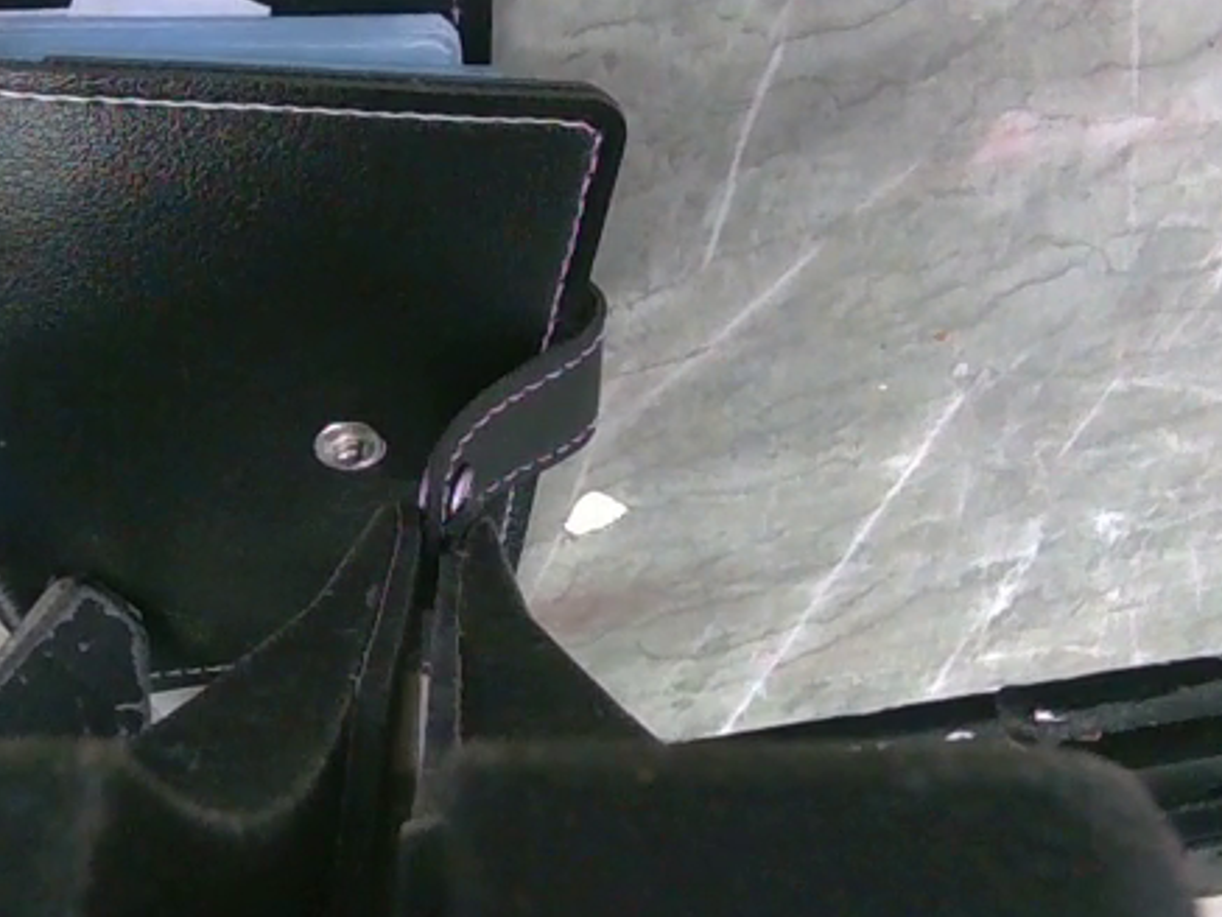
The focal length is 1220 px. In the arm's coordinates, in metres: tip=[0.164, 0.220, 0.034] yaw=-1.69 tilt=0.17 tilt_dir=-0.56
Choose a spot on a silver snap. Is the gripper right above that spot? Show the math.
Silver snap: at (348, 443)
Spot straight below the gripper: (430, 460)
Offset right in the picture ~ -0.011 m
Offset up in the picture ~ 0.005 m
Picture right, in the arm's axes = (cos(yaw), sin(yaw)) = (cos(-1.69), sin(-1.69)) = (-0.119, -0.993)
Picture up, in the arm's axes = (-sin(yaw), cos(yaw)) = (0.993, -0.119)
Move = offset right * picture right + offset up * picture up = -0.011 * (-0.119, -0.993) + 0.005 * (0.993, -0.119) = (0.006, 0.010) m
Goal = tip + move = (0.164, 0.220) + (0.006, 0.010) = (0.170, 0.230) m
Distance to move = sqrt(0.006**2 + 0.010**2) = 0.012 m
Lined up (within 0.02 m)? 0.012 < 0.02, so yes
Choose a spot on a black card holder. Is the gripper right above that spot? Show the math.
Black card holder: at (216, 261)
Spot straight below the gripper: (430, 460)
Offset right in the picture ~ -0.022 m
Offset up in the picture ~ 0.036 m
Picture right, in the arm's axes = (cos(yaw), sin(yaw)) = (cos(-1.69), sin(-1.69)) = (-0.119, -0.993)
Picture up, in the arm's axes = (-sin(yaw), cos(yaw)) = (0.993, -0.119)
Move = offset right * picture right + offset up * picture up = -0.022 * (-0.119, -0.993) + 0.036 * (0.993, -0.119) = (0.038, 0.018) m
Goal = tip + move = (0.164, 0.220) + (0.038, 0.018) = (0.202, 0.238) m
Distance to move = sqrt(0.038**2 + 0.018**2) = 0.042 m
Lined up (within 0.02 m)? 0.042 >= 0.02, so no
